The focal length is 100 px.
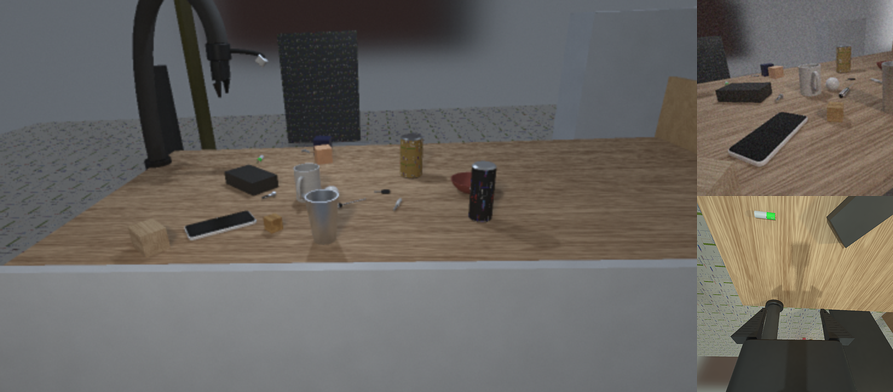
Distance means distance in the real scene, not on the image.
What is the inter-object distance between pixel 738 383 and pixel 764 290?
0.398m

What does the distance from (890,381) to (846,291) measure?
96.6 centimetres

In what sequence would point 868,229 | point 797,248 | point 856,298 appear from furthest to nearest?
point 856,298
point 797,248
point 868,229

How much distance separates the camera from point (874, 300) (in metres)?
0.506

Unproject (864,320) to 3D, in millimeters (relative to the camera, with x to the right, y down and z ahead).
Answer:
(811, 310, 1224)

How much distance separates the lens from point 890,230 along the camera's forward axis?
0.955ft

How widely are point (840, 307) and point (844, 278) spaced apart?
0.638ft

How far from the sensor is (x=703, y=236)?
91.9 centimetres

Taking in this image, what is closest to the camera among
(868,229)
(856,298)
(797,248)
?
(868,229)

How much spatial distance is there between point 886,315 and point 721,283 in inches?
100.28

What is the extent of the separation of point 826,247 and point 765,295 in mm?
317

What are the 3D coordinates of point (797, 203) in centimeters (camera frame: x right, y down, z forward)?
(0.6, -21.7, 25.0)

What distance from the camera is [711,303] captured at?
1.573m

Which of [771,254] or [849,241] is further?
[771,254]

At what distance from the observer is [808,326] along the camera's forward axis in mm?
2117

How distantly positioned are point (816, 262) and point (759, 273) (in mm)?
212

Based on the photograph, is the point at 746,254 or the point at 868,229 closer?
the point at 868,229

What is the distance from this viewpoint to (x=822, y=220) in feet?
0.903

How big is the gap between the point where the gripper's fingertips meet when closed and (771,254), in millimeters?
255

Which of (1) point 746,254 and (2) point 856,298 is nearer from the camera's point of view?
(1) point 746,254

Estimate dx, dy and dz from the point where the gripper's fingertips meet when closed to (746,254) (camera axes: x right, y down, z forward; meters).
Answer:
(-0.157, -0.151, 0.192)

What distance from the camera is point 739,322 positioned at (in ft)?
6.543

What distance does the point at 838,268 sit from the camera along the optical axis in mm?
377

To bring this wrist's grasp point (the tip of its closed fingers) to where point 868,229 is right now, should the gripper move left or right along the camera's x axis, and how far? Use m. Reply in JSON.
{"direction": "right", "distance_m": 0.182}

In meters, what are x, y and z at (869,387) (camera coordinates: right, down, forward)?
(0.572, 0.716, 0.797)

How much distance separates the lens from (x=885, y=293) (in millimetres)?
471
